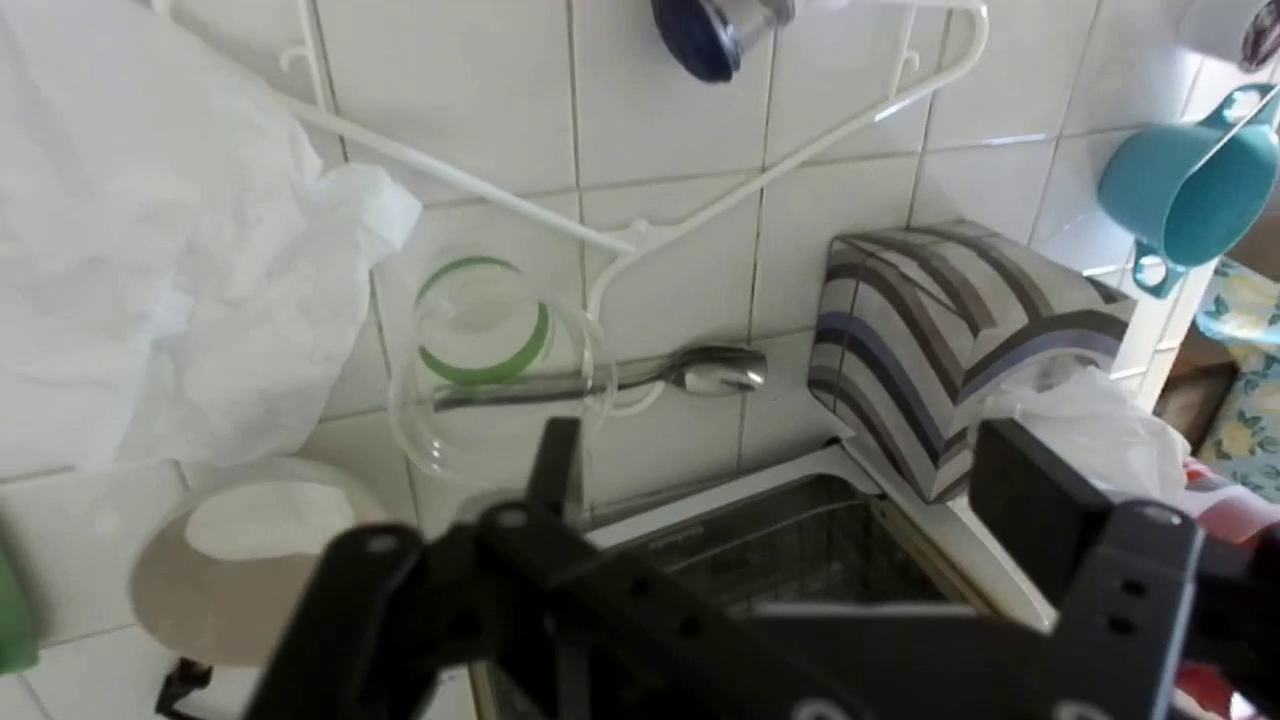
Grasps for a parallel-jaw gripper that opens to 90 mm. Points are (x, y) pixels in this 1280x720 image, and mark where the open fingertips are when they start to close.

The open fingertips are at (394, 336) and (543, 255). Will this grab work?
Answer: Yes

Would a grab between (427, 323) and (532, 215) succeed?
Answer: No

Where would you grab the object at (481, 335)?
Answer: [[390, 329], [552, 269]]

